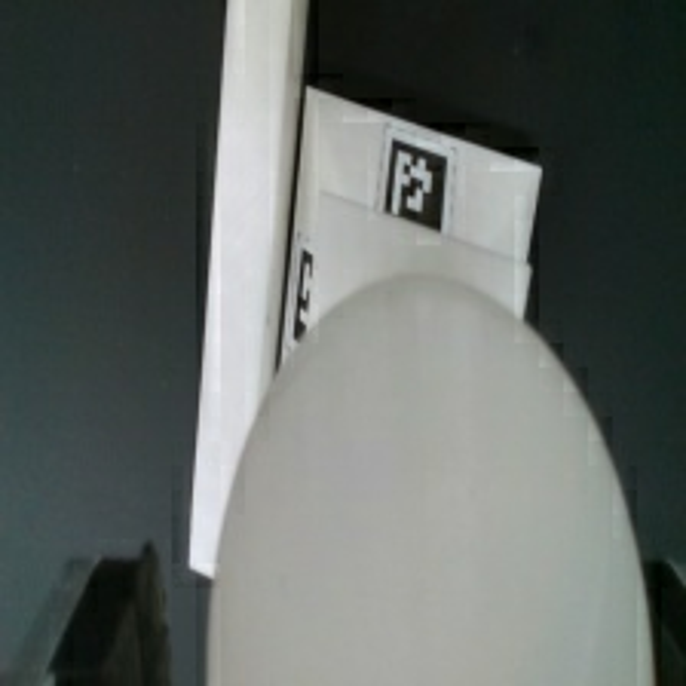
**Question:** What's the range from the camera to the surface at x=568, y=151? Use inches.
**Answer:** 7.1

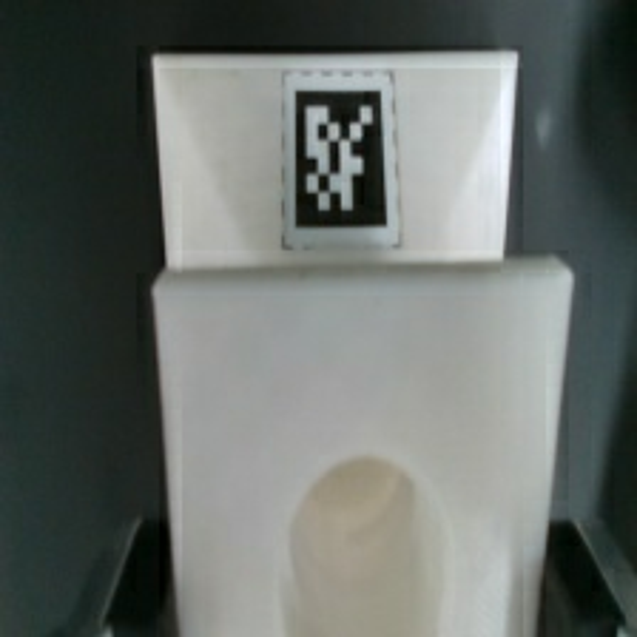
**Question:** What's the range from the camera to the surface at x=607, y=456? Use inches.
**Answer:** 5.5

